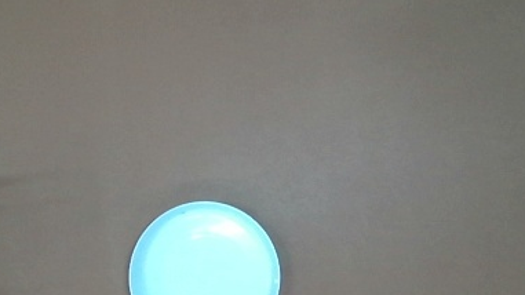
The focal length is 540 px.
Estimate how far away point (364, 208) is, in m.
0.675
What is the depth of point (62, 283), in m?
0.666
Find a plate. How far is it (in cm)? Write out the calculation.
Pixel: (206, 270)
Opposite edges: (128, 277), (279, 277)
Apparent size = 279 − 128 = 151 px
Physical size ≈ 18.5 cm
Distance from the camera = focal length × physical size ÷ apparent size = 540 × 18.5 ÷ 151 = 66.2 cm
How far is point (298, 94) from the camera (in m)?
0.683
